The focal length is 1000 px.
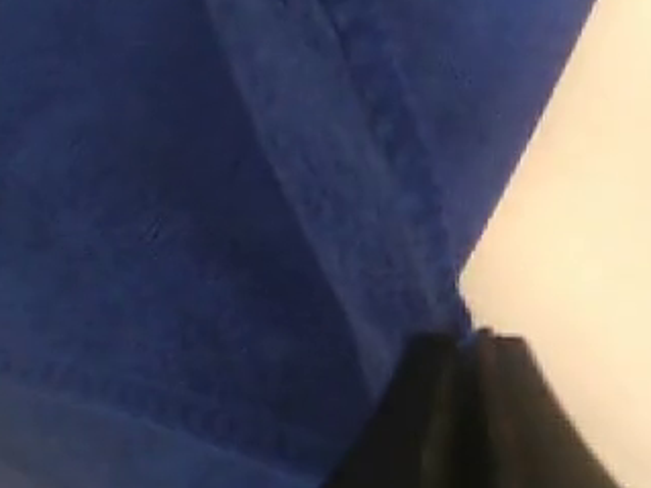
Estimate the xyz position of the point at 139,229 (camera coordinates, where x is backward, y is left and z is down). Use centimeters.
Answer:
(-24.4, 4.3, -0.4)

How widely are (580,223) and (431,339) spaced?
23.3cm

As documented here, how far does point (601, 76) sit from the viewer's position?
33.9cm

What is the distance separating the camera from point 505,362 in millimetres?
108

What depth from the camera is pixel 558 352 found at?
32.8 centimetres

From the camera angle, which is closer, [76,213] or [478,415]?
[478,415]

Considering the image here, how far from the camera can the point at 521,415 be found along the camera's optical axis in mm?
95

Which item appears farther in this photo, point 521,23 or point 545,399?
point 521,23

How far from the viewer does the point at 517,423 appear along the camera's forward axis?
3.70 inches

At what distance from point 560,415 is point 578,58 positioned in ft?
0.860

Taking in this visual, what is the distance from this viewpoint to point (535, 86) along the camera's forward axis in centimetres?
28.6

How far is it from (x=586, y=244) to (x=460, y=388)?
245mm

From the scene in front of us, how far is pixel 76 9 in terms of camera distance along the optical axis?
0.810 feet

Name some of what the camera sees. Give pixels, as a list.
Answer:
- towel (211, 105)

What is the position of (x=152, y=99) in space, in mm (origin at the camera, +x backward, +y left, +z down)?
(-248, 42, -35)

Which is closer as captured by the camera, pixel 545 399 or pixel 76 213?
pixel 545 399

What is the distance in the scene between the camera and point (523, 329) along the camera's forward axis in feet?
1.060
